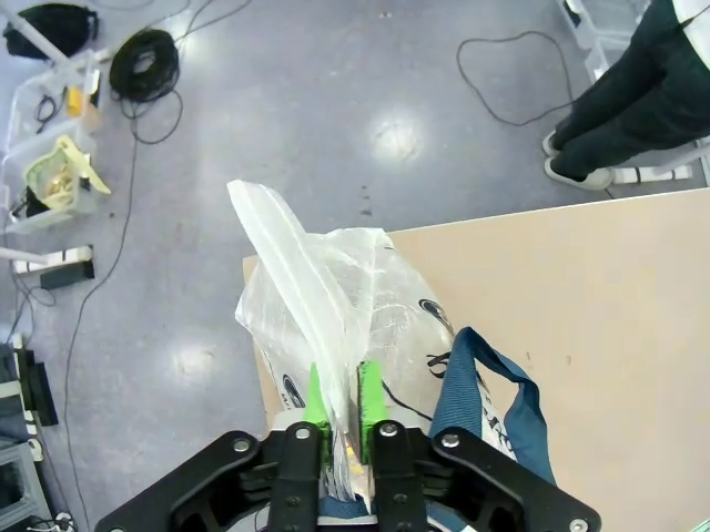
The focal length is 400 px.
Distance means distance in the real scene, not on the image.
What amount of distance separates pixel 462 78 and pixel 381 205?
1.963 feet

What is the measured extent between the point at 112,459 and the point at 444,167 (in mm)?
1750

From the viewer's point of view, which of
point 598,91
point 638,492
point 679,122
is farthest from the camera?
point 598,91

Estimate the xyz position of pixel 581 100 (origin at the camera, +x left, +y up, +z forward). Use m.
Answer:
(-0.679, 0.510, 0.991)

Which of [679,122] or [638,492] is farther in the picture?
[679,122]

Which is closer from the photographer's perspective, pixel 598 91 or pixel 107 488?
pixel 598 91

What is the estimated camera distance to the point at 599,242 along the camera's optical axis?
0.438m

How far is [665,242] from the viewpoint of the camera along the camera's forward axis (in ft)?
1.426

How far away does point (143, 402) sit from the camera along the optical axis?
1340 millimetres

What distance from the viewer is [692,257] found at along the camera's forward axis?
1.416ft

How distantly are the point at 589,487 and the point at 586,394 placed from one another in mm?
140

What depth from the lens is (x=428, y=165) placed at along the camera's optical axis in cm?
134.8

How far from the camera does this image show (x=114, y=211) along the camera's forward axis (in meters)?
1.392

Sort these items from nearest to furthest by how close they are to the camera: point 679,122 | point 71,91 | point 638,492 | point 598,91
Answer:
point 638,492, point 679,122, point 598,91, point 71,91

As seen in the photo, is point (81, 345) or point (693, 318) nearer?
point (693, 318)

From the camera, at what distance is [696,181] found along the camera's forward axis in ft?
4.086

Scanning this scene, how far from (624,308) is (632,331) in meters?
0.035

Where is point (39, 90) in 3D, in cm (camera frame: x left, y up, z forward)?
(159.1, 91.3, 142.4)

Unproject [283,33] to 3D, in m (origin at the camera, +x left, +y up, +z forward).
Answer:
(0.286, 0.954, 1.406)

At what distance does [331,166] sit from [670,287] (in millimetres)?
1130

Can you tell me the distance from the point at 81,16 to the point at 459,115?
186.0cm

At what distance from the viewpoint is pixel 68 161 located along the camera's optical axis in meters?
1.250

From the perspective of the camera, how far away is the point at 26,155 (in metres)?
1.351
